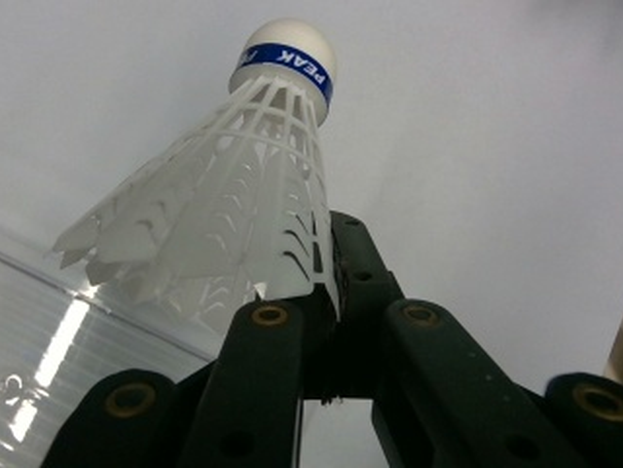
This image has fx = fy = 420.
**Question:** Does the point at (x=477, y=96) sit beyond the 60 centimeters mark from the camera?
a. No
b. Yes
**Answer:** a

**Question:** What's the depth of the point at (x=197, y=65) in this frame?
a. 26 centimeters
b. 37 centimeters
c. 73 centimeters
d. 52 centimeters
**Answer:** a

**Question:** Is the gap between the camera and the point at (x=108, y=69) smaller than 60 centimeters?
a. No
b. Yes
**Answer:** b

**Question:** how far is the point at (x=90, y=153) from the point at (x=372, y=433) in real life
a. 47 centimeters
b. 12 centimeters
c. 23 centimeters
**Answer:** c

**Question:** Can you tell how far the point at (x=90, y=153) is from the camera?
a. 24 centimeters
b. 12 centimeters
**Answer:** a

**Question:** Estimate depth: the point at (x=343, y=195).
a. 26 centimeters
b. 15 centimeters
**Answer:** a

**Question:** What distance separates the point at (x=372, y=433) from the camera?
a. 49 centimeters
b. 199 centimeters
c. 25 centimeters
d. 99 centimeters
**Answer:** c

